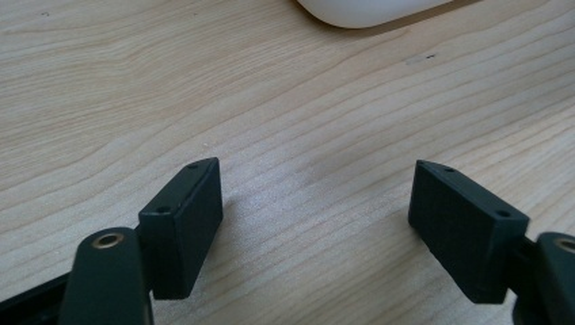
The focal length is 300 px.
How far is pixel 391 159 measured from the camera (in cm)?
11.9

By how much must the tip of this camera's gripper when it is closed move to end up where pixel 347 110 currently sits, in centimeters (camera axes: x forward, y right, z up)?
(1.8, 1.7, 3.1)

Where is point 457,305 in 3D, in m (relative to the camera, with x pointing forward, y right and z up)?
(0.093, 0.054, -0.046)

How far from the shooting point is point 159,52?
14.8 centimetres

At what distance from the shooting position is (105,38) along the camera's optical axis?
6.01 inches

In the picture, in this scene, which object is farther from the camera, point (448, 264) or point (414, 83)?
point (414, 83)

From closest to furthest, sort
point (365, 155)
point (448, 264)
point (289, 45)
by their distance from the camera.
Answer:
point (448, 264) → point (365, 155) → point (289, 45)

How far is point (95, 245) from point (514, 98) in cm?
17.0

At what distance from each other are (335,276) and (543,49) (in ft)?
0.53

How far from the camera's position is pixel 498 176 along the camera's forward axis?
0.12 meters

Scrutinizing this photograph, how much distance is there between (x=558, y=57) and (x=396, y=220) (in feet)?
0.42

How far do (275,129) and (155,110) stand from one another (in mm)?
55

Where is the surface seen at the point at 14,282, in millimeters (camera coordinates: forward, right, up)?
(96, -90, -39)

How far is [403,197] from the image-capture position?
0.11m

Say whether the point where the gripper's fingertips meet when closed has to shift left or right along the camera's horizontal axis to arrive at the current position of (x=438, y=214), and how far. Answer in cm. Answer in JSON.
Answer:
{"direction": "right", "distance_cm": 3.1}

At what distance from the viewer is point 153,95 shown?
135 millimetres

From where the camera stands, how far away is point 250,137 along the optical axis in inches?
4.89

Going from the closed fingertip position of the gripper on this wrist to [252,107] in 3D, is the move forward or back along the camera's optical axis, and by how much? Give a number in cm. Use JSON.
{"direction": "forward", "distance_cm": 1.8}

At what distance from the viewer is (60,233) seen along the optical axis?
0.10 m

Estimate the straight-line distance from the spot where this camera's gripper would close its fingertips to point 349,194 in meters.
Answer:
0.01

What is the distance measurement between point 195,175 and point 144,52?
102mm

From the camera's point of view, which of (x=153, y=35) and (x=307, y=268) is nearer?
(x=307, y=268)

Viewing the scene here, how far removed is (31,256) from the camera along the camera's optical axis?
100 millimetres

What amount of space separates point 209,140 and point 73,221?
2.25 inches

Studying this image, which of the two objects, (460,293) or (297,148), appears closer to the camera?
(460,293)

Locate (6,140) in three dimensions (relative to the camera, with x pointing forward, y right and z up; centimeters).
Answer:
(12.2, -11.8, 1.0)

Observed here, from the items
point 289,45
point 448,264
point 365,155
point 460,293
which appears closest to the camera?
point 448,264
